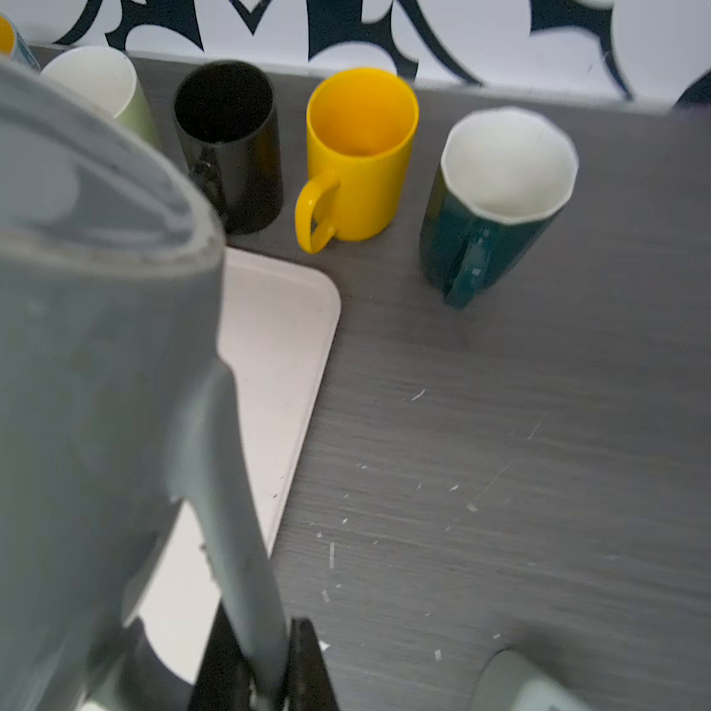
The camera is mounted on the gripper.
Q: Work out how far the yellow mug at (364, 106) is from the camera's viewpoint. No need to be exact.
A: 34 cm
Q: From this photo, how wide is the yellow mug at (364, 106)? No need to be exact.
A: 7 cm
